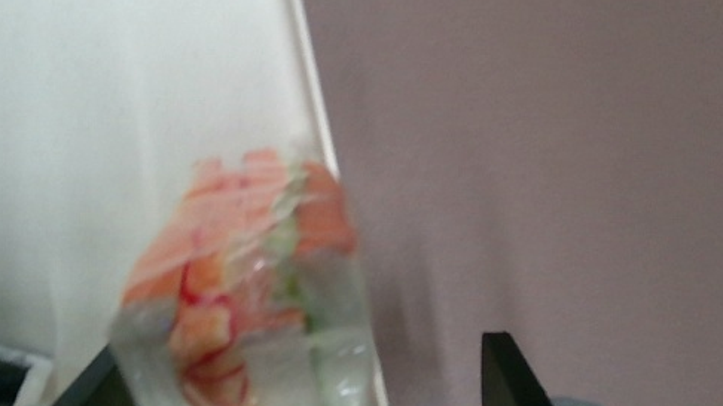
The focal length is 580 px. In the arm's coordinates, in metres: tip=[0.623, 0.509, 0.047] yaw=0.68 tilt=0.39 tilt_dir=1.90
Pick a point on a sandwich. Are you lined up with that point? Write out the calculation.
Sandwich: pixel (262, 321)
Where the gripper would land: (318, 338)
Offset right in the image ≈ -0.015 m
Offset up in the image ≈ 0.007 m
Image right, in the arm's axes = (cos(yaw), sin(yaw)) = (cos(0.68), sin(0.68)) = (0.778, 0.629)
Image up, in the arm's axes = (-sin(yaw), cos(yaw)) = (-0.629, 0.778)
Move = offset right * image right + offset up * image up = -0.015 * (0.778, 0.629) + 0.007 * (-0.629, 0.778) = (-0.016, -0.004) m
New position = tip + move = (0.623, 0.509) + (-0.016, -0.004) = (0.607, 0.505) m
Distance to move = sqrt((-0.016)^2 + (-0.004)^2) = 0.016 m
Lined up (within 0.02 m)? 0.016 < 0.02, so yes
